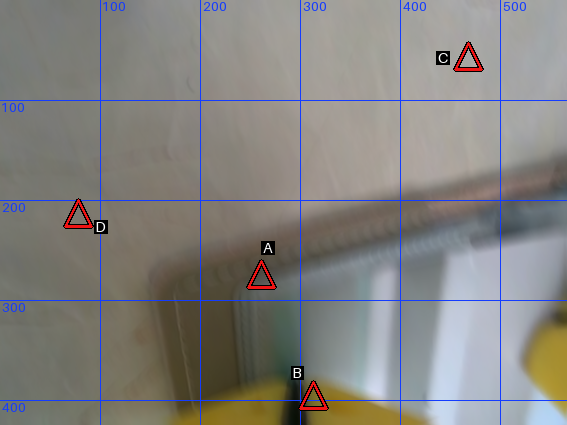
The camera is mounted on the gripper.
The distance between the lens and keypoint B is 78 mm.
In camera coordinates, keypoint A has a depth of 83 mm.
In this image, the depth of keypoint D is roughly 66 mm.
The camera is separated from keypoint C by 89 mm.
